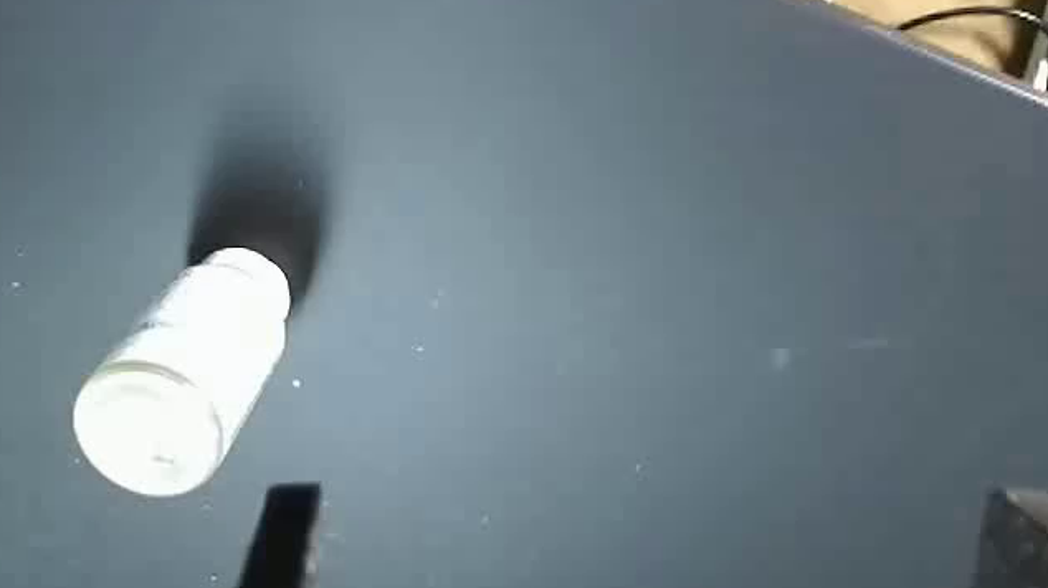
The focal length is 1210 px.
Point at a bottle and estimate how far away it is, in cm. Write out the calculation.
Pixel: (164, 402)
Opposite edges: (135, 325), (245, 415)
Size in the image = sqrt((245 - 135)^2 + (415 - 325)^2) = 142 px
Physical size: about 4.7 cm
Distance from the camera = focal length * physical size / size in the image = 1210 * 4.7 / 142 = 40.0 cm
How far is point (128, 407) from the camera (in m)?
0.388
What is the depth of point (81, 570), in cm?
56.3
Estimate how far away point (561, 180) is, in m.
0.445
